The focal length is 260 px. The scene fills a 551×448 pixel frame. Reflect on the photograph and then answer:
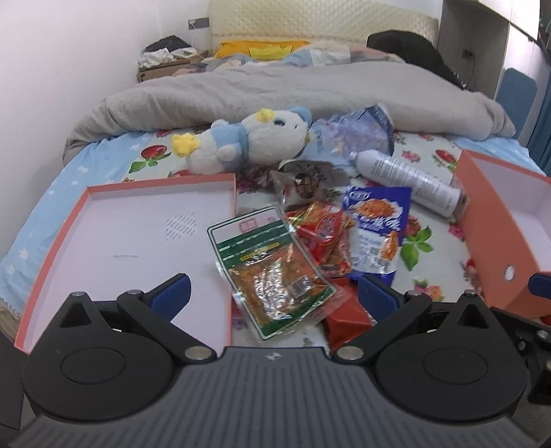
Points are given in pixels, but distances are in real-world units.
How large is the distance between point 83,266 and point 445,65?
1585 mm

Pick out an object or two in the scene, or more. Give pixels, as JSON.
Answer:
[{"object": "clear green-labelled snack packet", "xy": [265, 265]}]

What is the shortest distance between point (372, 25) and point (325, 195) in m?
1.837

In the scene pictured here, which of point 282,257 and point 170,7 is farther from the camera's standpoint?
point 170,7

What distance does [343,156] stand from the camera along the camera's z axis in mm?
496

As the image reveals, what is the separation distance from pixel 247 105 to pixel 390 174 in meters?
0.396

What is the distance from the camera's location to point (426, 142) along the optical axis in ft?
2.064

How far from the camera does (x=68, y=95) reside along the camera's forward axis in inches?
32.98

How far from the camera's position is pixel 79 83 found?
88.6 centimetres

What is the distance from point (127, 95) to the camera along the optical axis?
604 millimetres

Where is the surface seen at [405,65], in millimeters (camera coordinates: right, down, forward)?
(525, -606, 811)

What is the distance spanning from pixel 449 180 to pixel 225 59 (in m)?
1.133

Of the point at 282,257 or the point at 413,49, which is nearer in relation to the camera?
the point at 282,257

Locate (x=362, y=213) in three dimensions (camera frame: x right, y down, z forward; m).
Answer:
(0.136, -0.004, 0.384)

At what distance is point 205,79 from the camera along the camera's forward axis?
67.8 cm

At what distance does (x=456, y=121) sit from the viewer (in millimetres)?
642

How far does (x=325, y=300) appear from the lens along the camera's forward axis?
10.54 inches

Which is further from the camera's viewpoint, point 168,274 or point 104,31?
point 104,31
